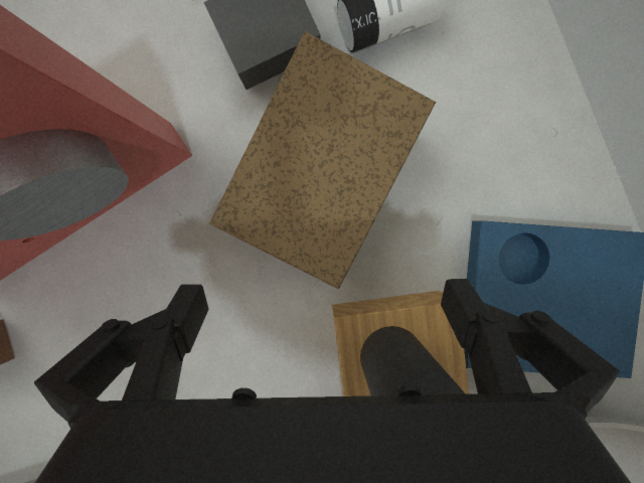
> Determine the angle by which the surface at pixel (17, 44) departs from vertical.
0°.
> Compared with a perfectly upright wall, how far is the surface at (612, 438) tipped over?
68°.
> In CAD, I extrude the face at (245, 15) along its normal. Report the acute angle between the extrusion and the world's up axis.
0°.
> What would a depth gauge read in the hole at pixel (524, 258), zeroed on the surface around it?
1 cm.
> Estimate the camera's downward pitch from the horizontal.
87°.
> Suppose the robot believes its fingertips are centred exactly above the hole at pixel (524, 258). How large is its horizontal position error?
12 cm.
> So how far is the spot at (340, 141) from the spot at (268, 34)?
7 cm.
